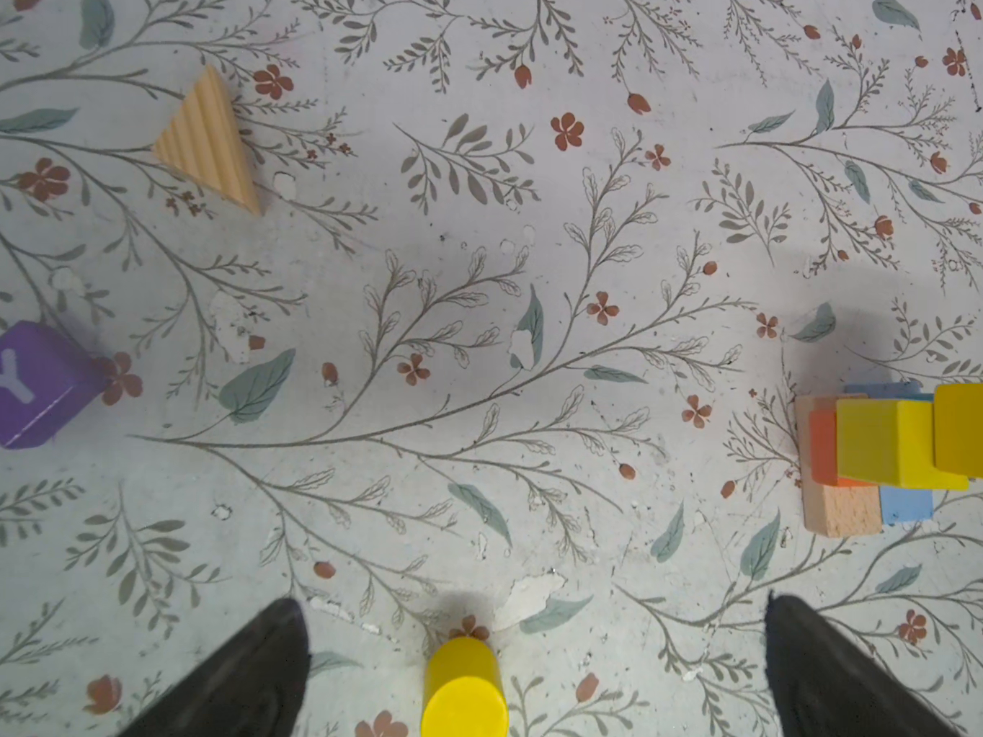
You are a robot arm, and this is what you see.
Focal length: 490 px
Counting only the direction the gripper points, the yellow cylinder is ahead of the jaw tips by 4 cm.
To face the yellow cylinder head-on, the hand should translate 3 cm left and 9 cm down.
